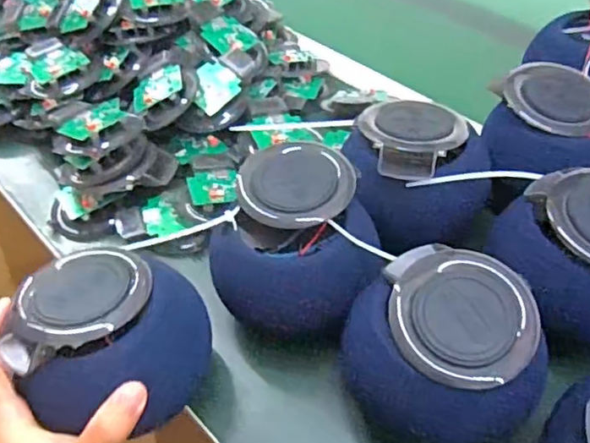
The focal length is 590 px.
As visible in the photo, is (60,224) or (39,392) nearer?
(39,392)

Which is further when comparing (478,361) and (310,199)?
(310,199)

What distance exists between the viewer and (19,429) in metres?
0.366

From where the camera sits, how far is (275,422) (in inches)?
17.22

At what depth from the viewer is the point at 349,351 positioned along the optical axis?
0.421 metres

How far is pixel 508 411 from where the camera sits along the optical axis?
0.400 metres

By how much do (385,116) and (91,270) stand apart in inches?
10.76

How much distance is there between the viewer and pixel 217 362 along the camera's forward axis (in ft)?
1.556

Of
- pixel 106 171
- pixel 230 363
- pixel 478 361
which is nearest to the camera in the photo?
pixel 478 361

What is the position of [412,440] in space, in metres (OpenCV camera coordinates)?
(0.083, 0.155, 0.410)

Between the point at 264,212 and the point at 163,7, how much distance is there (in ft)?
1.248

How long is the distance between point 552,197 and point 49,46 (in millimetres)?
581

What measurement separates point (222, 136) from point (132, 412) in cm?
36.0

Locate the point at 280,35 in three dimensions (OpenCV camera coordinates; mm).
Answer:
(-20, -253, 814)

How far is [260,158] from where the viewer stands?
47.3cm

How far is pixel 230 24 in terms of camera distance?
0.708 metres

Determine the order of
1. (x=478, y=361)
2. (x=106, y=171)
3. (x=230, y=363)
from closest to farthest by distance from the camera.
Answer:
(x=478, y=361)
(x=230, y=363)
(x=106, y=171)

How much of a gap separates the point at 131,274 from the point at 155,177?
0.636ft

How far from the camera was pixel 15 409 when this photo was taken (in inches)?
14.54

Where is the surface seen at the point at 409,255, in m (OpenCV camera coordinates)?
(0.079, 0.024, 0.404)

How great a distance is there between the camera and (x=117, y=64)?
0.679 meters

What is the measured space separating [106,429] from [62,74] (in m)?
0.452

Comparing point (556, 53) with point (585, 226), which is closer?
point (585, 226)
